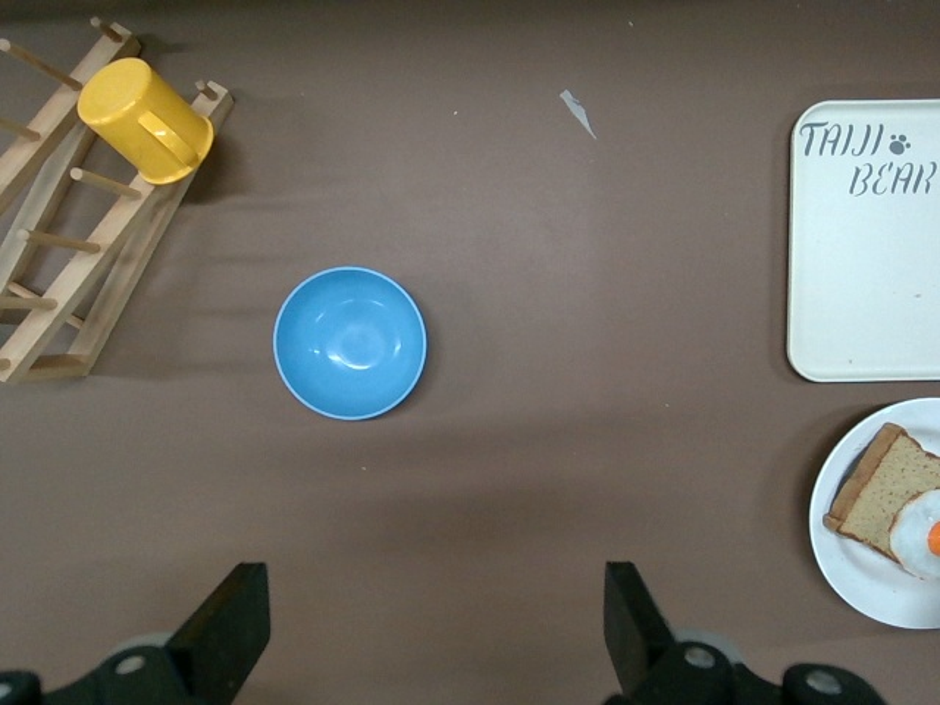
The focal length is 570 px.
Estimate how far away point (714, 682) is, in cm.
9.7
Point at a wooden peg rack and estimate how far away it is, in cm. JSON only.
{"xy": [60, 281], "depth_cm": 47.2}
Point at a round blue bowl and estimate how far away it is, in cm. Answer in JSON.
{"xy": [351, 342], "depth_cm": 53.6}
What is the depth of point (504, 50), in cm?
53.2
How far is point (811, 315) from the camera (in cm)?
54.5
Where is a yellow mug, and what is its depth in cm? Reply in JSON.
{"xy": [144, 118], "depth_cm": 42.6}
